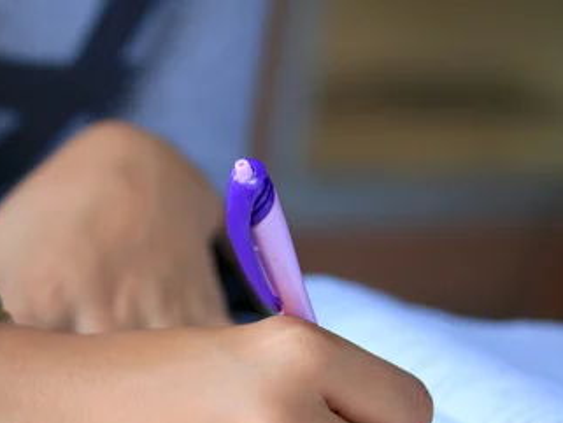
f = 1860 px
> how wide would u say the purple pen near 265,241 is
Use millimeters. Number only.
13
